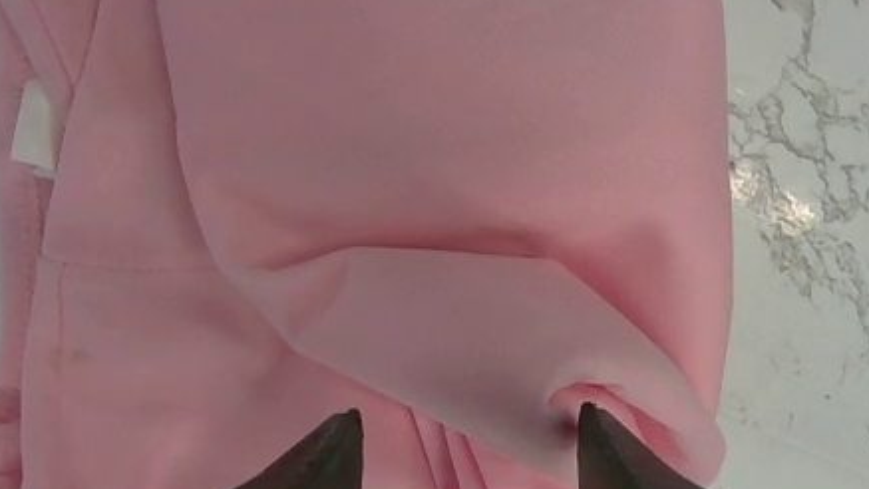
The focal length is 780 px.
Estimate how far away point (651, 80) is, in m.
0.191
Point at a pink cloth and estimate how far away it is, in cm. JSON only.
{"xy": [390, 98], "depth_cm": 19.0}
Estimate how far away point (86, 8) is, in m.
0.198
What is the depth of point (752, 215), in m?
0.256
